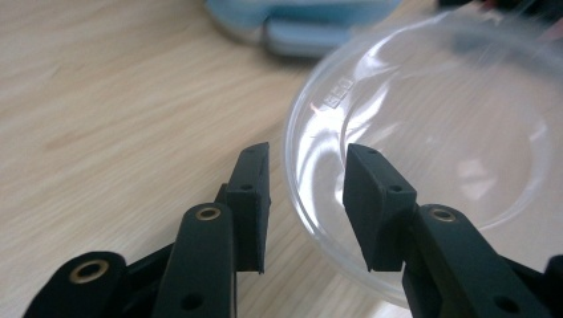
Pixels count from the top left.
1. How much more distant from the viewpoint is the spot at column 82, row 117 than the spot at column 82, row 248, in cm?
4.4
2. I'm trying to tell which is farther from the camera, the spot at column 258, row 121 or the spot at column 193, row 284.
spot at column 258, row 121
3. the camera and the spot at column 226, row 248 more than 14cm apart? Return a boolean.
False
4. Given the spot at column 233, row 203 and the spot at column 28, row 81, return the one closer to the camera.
spot at column 233, row 203
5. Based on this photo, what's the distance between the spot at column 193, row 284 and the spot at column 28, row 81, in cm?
21.7
